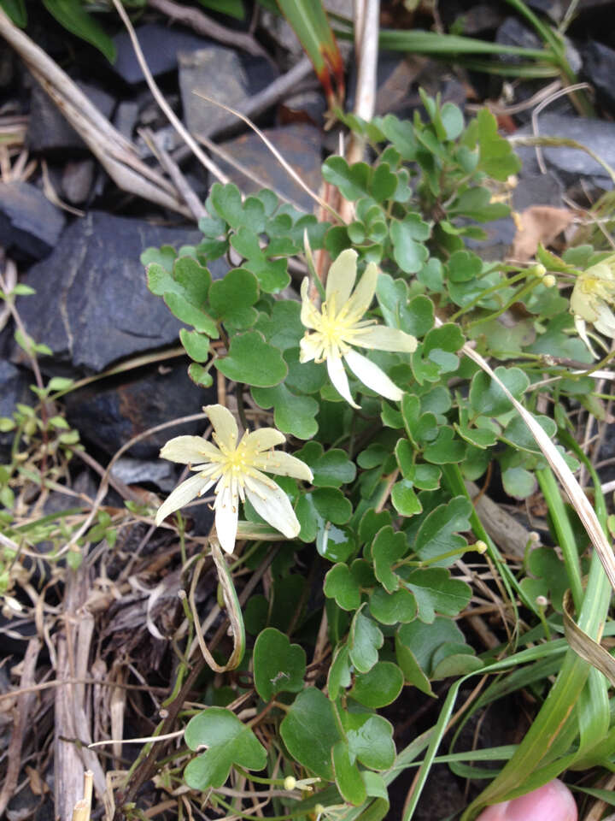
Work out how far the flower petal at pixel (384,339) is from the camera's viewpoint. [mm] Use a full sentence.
In camera coordinates, the flower petal at pixel (384,339) has a depth of 187 mm.

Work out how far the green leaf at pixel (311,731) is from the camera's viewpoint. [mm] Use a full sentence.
In camera coordinates, the green leaf at pixel (311,731) has a depth of 178 mm.

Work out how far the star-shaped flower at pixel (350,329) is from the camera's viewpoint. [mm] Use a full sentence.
In camera coordinates, the star-shaped flower at pixel (350,329) has a depth of 190 mm.

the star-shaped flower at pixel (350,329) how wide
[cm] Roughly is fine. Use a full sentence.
The true width of the star-shaped flower at pixel (350,329) is 3 cm.

